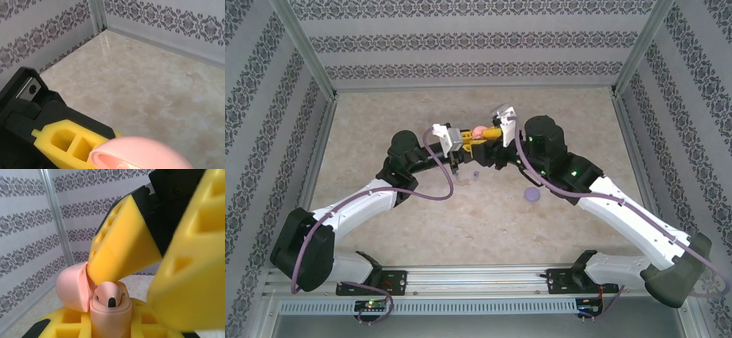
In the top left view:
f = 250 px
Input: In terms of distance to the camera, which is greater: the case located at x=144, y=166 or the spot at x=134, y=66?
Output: the spot at x=134, y=66
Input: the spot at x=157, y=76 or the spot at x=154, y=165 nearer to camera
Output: the spot at x=154, y=165
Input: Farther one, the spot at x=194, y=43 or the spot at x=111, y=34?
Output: the spot at x=111, y=34
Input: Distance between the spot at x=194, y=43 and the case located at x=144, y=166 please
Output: about 65.2 centimetres
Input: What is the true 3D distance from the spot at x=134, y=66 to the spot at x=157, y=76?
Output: about 7.8 centimetres
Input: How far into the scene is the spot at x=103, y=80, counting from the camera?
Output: about 66.4 centimetres
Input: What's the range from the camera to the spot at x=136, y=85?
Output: about 63.1 centimetres
